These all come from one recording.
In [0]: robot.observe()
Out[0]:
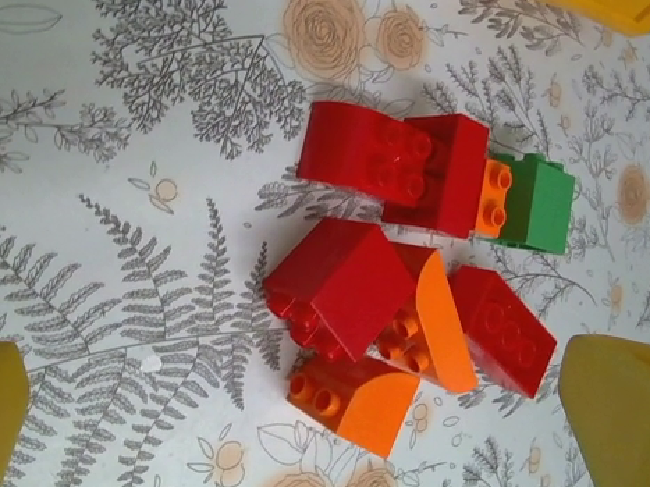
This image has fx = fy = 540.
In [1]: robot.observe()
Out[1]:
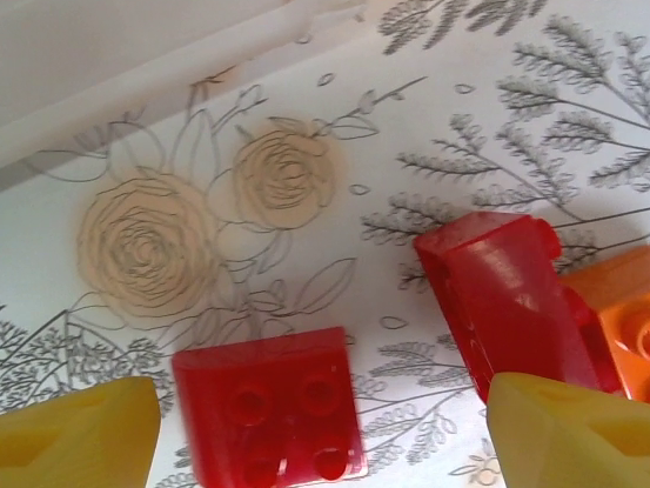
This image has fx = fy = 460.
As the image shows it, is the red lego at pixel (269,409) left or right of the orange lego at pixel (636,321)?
Left
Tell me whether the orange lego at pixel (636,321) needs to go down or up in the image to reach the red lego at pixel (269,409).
Down
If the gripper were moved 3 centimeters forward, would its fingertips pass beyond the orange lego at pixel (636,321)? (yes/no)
Yes
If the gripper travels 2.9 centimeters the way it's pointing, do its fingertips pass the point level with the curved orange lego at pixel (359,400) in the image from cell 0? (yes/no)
No
